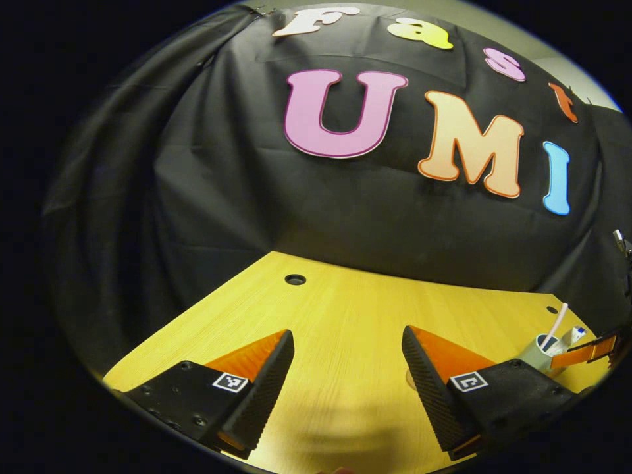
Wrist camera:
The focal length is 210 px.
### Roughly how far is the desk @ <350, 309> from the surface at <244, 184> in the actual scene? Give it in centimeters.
It's about 45.2 centimeters.

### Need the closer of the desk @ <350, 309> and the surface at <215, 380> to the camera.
The closer one is the surface at <215, 380>.

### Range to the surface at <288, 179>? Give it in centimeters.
Somewhere near 52.3 centimeters.

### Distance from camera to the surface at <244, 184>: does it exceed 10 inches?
Yes.

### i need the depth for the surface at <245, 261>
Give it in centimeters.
That's 60.1 centimeters.

